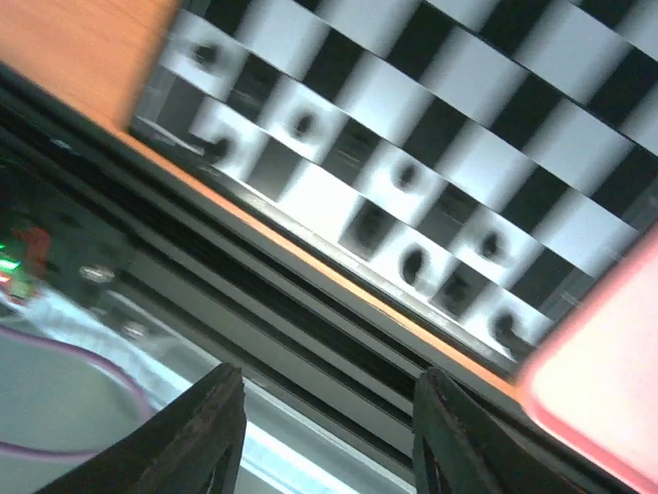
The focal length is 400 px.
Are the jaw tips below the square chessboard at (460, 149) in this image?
Yes.
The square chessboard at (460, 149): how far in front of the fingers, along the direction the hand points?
0.139 m in the pointing direction.
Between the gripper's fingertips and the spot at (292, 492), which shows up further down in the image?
In the image, the spot at (292, 492) appears further down.
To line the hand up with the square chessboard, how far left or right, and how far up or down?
Move the gripper 0.064 m right and 0.027 m up.
